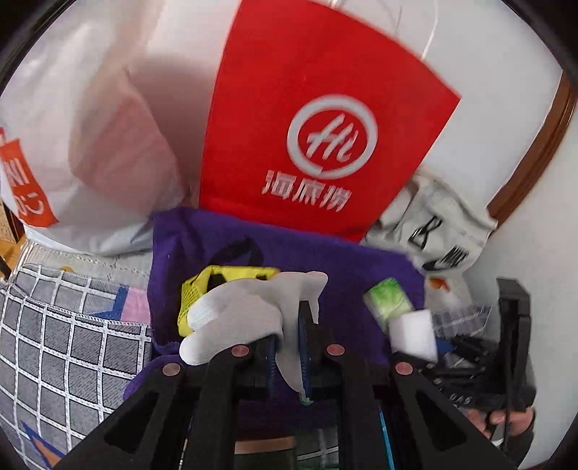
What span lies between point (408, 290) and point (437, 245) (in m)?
0.096

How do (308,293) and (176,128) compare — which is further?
(176,128)

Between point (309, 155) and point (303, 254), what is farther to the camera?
point (303, 254)

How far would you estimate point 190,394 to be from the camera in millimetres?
62

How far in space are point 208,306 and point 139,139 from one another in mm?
146

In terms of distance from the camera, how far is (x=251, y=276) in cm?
21.9

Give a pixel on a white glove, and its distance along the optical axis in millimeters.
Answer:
(246, 318), 98 millimeters

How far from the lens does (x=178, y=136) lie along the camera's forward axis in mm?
249

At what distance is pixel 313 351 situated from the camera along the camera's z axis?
3.10 inches

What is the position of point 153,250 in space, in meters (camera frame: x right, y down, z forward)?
(-0.129, -0.001, 0.191)

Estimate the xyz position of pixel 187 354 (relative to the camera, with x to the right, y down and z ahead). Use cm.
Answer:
(-4.3, 4.5, 8.4)

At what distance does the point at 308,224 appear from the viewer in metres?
0.266

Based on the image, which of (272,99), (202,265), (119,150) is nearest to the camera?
(119,150)

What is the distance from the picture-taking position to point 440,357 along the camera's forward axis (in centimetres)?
20.0

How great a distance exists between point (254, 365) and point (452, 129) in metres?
0.461

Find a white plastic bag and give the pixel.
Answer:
(90, 119)

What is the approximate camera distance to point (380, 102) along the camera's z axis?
0.491 ft

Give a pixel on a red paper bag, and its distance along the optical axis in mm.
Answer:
(318, 119), 164 mm

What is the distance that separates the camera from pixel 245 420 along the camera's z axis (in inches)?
5.42

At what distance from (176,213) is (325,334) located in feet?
0.612
